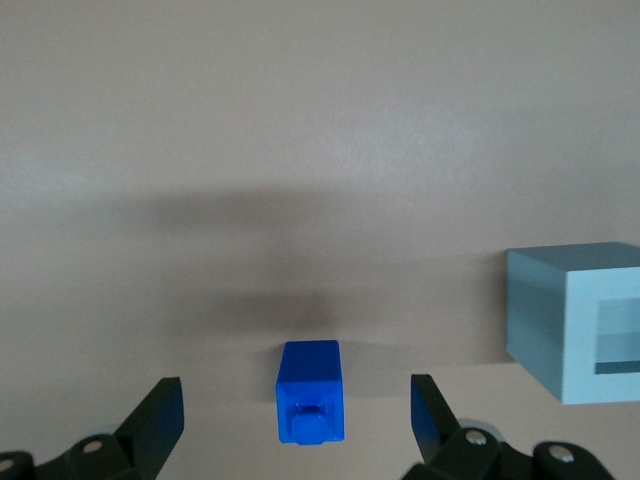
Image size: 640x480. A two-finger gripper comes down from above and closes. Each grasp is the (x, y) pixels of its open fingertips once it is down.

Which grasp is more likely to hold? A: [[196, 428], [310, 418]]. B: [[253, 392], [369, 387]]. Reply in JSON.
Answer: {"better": "B", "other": "finger_hits_object"}

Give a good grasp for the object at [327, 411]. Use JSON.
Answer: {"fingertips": [[265, 399], [358, 394]]}

